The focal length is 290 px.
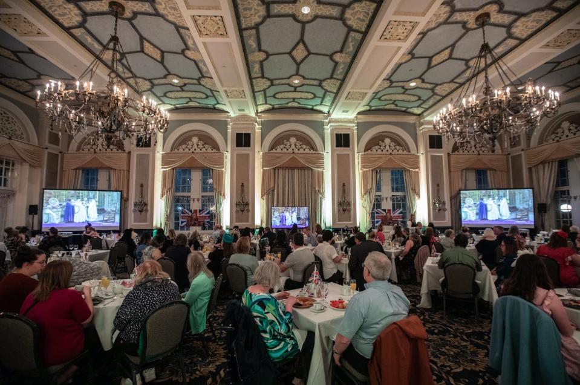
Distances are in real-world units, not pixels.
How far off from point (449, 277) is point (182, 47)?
721cm

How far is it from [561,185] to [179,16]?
1282 centimetres

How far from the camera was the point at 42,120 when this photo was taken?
391 inches

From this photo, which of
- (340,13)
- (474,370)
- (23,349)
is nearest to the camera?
(23,349)

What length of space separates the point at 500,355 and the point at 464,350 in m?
1.47

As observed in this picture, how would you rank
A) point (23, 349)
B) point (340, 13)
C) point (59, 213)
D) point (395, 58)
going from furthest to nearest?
point (59, 213) → point (395, 58) → point (340, 13) → point (23, 349)

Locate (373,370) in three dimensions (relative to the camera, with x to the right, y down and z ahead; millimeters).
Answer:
(519, 1110, 1824)

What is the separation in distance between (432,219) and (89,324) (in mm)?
11055

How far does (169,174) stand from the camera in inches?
433

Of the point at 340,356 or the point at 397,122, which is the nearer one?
the point at 340,356

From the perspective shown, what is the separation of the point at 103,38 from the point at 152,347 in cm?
686

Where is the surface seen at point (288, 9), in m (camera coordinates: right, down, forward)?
(-0.02, -3.53, 5.66)

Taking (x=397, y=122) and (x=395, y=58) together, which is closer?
(x=395, y=58)

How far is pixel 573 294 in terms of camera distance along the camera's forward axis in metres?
2.87

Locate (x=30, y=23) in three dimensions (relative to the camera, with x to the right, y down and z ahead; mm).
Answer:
(-4965, -3241, 5609)

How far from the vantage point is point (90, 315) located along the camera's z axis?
7.72 ft

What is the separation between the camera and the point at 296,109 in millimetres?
11320

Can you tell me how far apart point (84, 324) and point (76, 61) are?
7.03 m

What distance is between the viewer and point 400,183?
463 inches

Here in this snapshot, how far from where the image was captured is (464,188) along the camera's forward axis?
458 inches

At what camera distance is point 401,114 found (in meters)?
11.5

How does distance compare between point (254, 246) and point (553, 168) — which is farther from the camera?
point (553, 168)

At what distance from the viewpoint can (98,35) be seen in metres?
6.29
